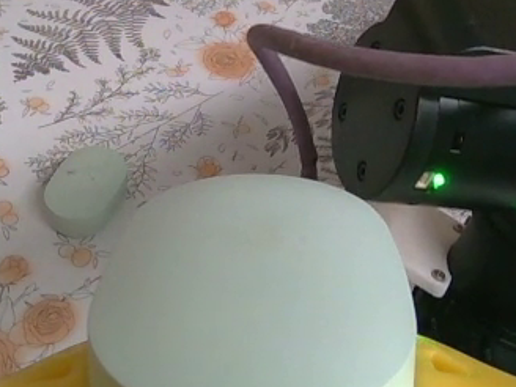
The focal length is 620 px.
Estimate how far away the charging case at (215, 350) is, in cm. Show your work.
Real size ≈ 3.5 cm
Endpoints: (90, 350), (414, 350)
Size in the image = 414 - 90 = 324 px
Distance = focal length · real size / size in the image = 620 · 3.5 / 324 = 6.7 cm
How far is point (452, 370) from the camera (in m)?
0.08
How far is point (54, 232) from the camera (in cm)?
36.8
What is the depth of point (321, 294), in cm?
7.0
